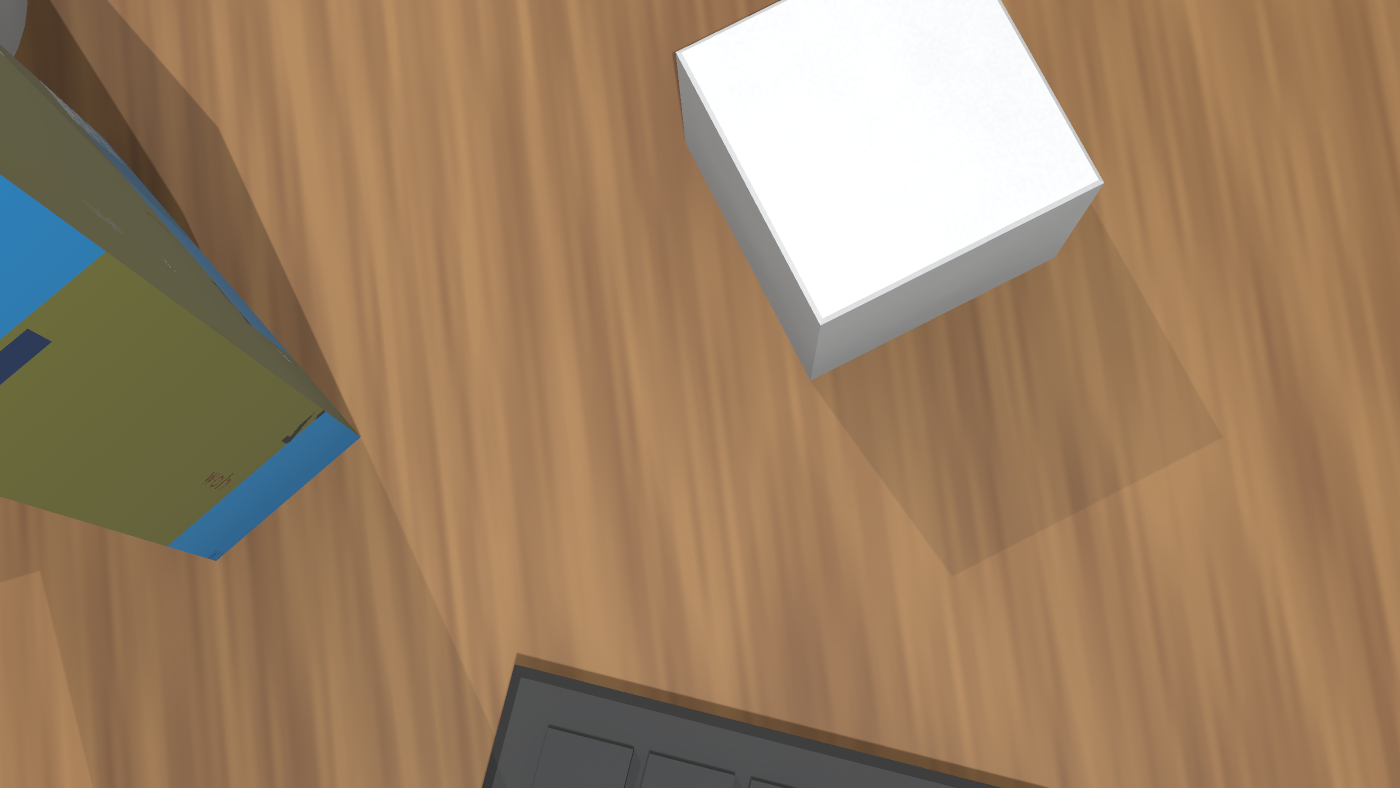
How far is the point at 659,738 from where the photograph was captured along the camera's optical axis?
1.137 ft

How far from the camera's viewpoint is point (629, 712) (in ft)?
1.14

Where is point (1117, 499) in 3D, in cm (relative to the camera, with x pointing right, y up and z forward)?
(8.0, -2.0, 36.6)

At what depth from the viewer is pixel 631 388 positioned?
0.37 metres

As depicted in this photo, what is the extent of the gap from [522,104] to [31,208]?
7.38 inches

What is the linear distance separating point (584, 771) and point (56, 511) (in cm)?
10.9

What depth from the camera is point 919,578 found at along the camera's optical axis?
0.36 meters

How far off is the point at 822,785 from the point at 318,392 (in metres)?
0.12

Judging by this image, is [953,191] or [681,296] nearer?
[953,191]

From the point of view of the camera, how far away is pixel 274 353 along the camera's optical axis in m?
0.34

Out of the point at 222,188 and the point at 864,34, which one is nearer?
the point at 864,34

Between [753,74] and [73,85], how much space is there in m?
0.15

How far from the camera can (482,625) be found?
14.37 inches

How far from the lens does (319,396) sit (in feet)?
1.17

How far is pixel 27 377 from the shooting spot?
236mm

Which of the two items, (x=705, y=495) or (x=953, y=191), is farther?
(x=705, y=495)

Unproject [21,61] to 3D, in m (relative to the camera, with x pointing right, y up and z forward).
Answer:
(-0.138, 0.068, 0.387)

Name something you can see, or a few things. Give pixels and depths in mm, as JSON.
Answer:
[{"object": "cube", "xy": [881, 161], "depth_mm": 322}]
